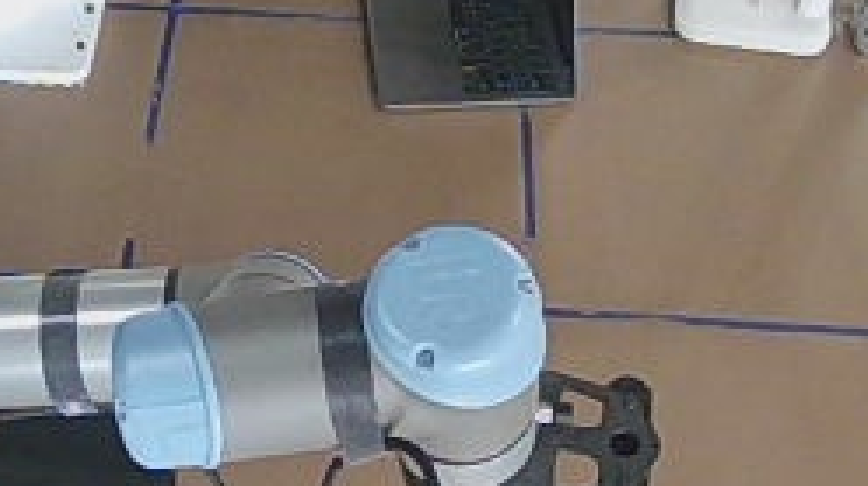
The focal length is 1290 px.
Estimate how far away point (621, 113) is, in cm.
139.4
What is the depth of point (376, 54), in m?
1.441
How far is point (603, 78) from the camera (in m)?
1.417
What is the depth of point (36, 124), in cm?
137.8
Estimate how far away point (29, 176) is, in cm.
134.0
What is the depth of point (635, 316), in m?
1.233
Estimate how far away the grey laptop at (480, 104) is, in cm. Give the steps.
Edge pixels: (386, 110), (575, 99)
Real span ~ 20.4 cm
Span in the image = sqrt((575 - 386)**2 + (110 - 99)**2) = 189 px
Depth = focal length * real span / span in the image = 1290 * 20.4 / 189 = 139.2 cm
